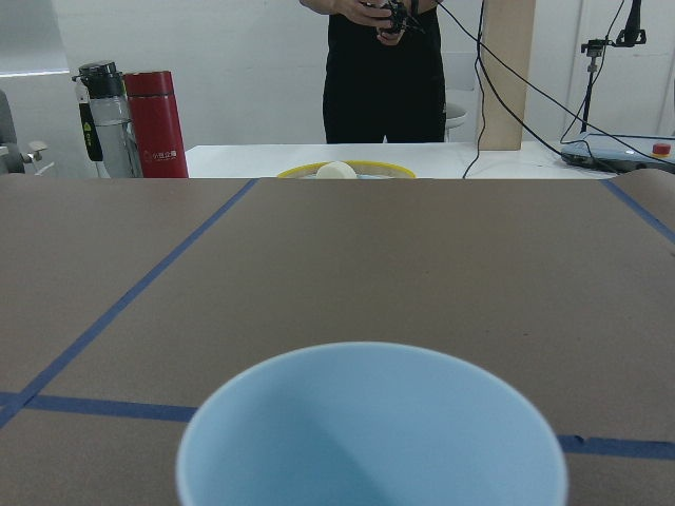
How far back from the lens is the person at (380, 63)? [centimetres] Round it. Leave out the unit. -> 147
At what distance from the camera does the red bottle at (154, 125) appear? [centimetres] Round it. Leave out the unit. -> 68
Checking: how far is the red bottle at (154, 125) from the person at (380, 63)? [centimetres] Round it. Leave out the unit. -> 96
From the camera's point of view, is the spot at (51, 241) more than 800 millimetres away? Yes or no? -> no
